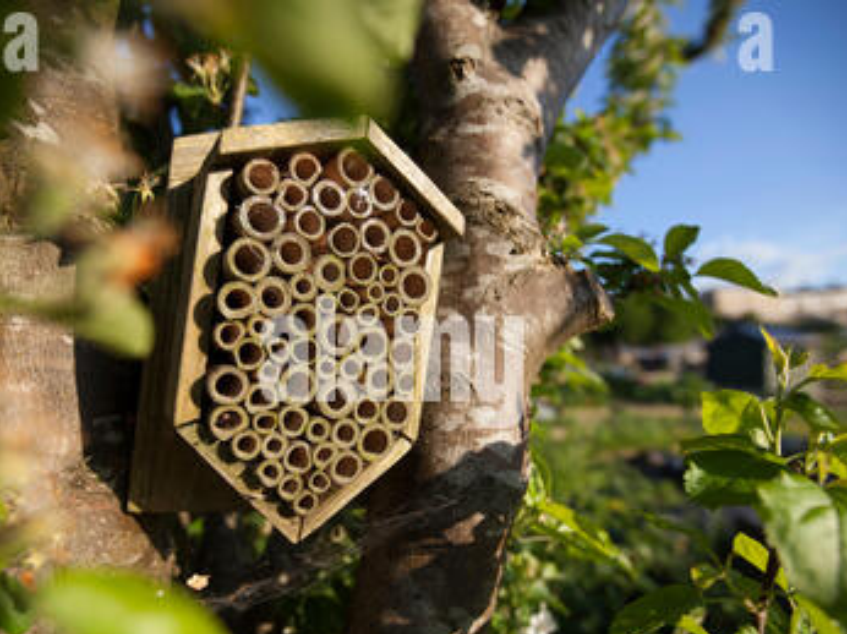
Operator: How far does the wooden frame located at 187,324 extend at its longest, in centimetres? Tell me briefly.
Robot: Somewhere around 26.7 cm.
Operator: Could you tell me how far apart the wooden insect house located at 287,324 and the wooden frame located at 187,324 really are, in centimetres? Answer in a sentence.
Robot: They're about 6.1 cm apart.
Operator: Give your best guess for how wide the wooden insect house located at 287,324 is. [centimetres] Answer in a sentence.
Robot: I'd put it at 18.3 cm.
Operator: need width of the wooden frame located at 187,324
[centimetres] Answer in a sentence.
Robot: It's about 18.6 cm across.
